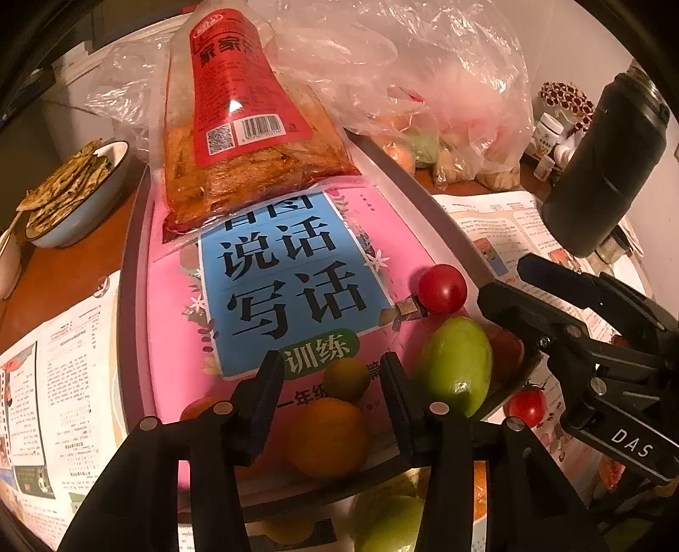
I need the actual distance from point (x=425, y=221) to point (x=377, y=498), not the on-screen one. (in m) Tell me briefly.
I get 0.198 metres.

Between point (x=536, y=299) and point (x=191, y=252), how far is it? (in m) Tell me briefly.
Straight line: 0.216 metres.

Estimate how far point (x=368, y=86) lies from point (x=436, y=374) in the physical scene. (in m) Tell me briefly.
The distance is about 0.221 metres.

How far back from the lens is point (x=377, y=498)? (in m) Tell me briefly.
Somewhere near 0.111 metres.

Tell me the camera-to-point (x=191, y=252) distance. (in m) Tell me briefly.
I'd say 0.178 metres.

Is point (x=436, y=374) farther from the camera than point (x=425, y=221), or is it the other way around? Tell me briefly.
Point (x=425, y=221) is the more distant one.

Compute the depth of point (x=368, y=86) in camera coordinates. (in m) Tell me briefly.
0.172 metres, roughly.

